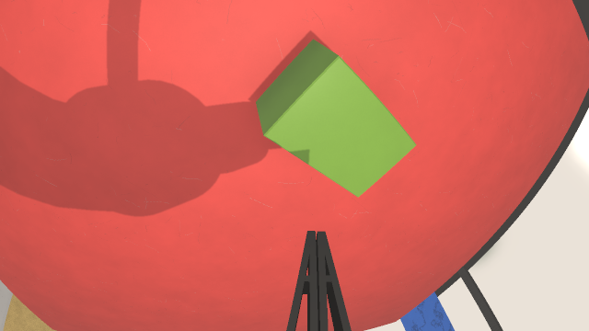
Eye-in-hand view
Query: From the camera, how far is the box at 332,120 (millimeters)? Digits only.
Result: 154
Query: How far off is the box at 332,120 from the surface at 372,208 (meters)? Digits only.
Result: 0.181
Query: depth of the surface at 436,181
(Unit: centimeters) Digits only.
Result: 30.3
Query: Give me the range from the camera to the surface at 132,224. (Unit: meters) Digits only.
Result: 0.235
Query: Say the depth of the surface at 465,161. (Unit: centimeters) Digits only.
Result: 29.5
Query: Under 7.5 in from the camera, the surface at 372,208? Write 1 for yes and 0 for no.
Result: 0
